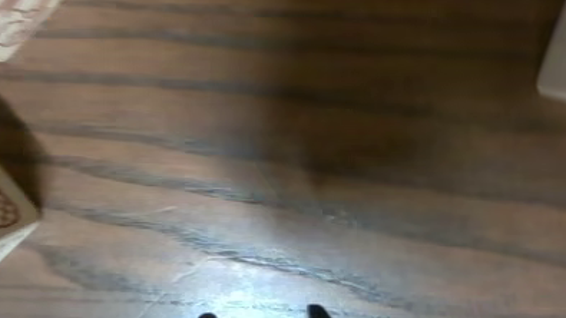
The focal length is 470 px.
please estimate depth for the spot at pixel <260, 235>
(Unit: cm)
~13.0cm.
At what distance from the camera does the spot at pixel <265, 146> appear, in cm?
~12.6cm.
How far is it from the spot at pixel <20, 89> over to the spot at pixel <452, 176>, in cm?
~12.2cm.
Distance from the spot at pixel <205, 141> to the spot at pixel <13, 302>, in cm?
~8.4cm.
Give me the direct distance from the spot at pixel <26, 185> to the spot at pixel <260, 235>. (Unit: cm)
~7.2cm.
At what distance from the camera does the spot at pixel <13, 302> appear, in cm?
~14.0cm.
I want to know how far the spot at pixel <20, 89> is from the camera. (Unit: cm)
~13.0cm.
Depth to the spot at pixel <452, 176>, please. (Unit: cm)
~12.3cm.
